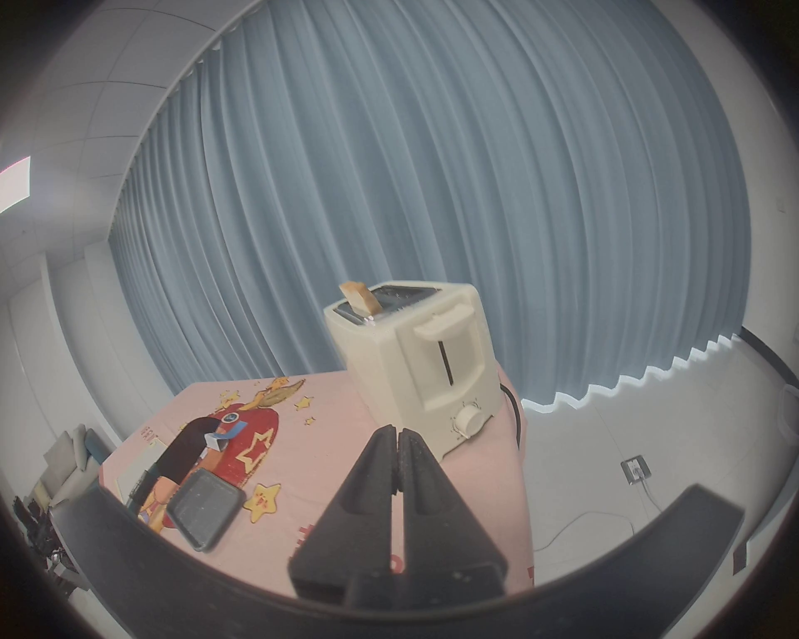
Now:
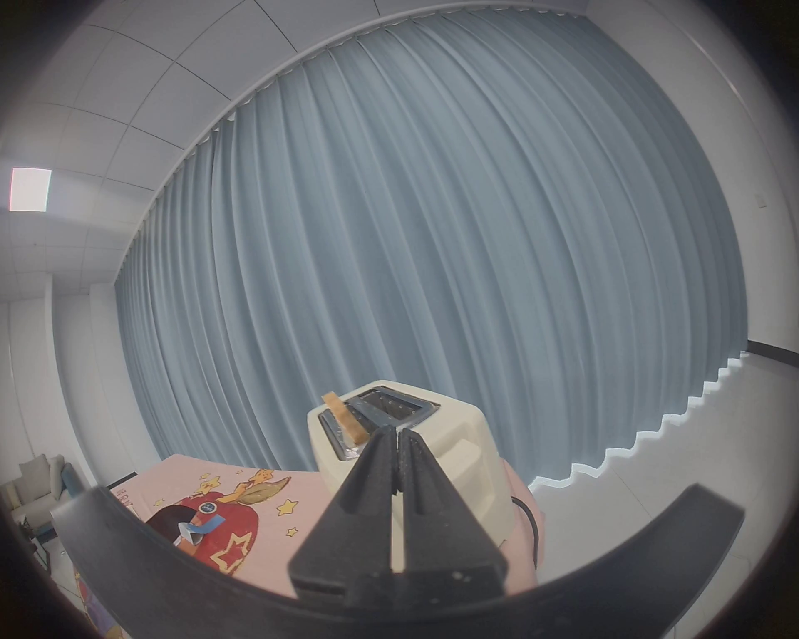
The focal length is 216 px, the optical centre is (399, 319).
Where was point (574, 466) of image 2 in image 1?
[558, 394]
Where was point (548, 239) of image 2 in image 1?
[557, 170]
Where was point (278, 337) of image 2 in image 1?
[282, 260]
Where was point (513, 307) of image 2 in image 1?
[515, 232]
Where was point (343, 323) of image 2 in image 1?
[346, 242]
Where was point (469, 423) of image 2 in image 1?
[465, 294]
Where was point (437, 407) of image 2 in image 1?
[438, 290]
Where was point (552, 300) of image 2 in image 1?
[554, 231]
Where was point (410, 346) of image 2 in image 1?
[413, 264]
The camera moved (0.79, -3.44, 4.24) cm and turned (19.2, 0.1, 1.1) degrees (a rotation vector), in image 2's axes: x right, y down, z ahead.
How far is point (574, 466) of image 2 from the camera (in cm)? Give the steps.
In image 1: (558, 394)
Lens distortion: too large to triangulate
Depth by eye ≈ 74.4 cm
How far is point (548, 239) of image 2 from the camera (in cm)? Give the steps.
In image 1: (557, 170)
Lens distortion: too large to triangulate
Depth by eye ≈ 67.2 cm
